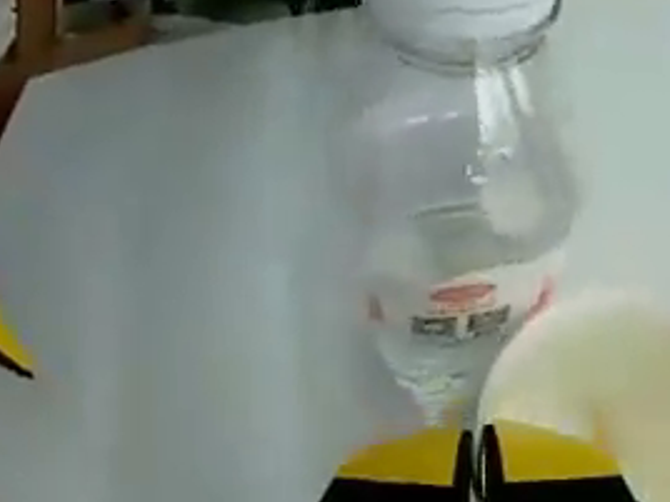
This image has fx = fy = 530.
Please estimate how far the point at column 273, row 470 lies from the point at column 668, row 71. Measure in centimetres. Tell me briefly.

They're about 31.6 cm apart.

Determine the distance from the point at column 236, row 253 to the point at column 316, row 86. Measure in centimetres. Tell me briefly.

About 11.7 cm.

the depth at the point at column 411, row 345? Measure in centimetres. Tell me briefly.

Approximately 13.7 cm.

Please identify which of the point at column 451, row 116 and the point at column 271, row 465 is nearest the camera. Tell me briefly.

The point at column 451, row 116 sits closer.

Work out how far the point at column 668, row 71 is from the camera's viewpoint. Measure in centimetres. Tell me briefly.

The camera is 27.2 cm from the point at column 668, row 71.

Which would the camera see as farther away: the point at column 236, row 253 or the point at column 273, row 470? Tell me briefly.

The point at column 236, row 253, I'd say.

